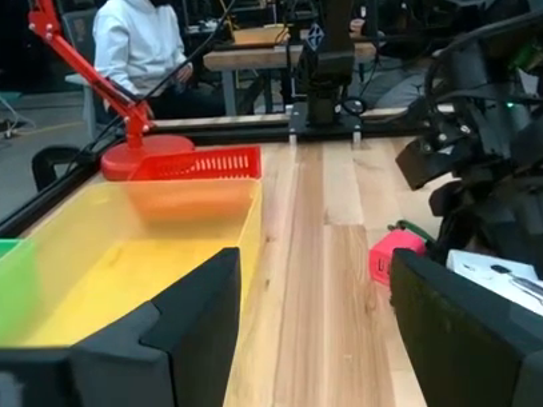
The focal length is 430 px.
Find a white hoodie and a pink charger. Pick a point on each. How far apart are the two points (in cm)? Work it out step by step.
White hoodie: pixel (136, 30), depth ≈ 212.2 cm
Pink charger: pixel (400, 238), depth ≈ 37.8 cm
Offset across the image ≈ 117.3 cm
Depth offset = 212.2 - 37.8 = 174.4 cm
Distance = √(offset across the image² + depth offset²) = √(117.3² + 174.4²) = 210.2 cm
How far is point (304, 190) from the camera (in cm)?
56.8
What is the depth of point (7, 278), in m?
0.332
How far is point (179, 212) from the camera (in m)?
0.465
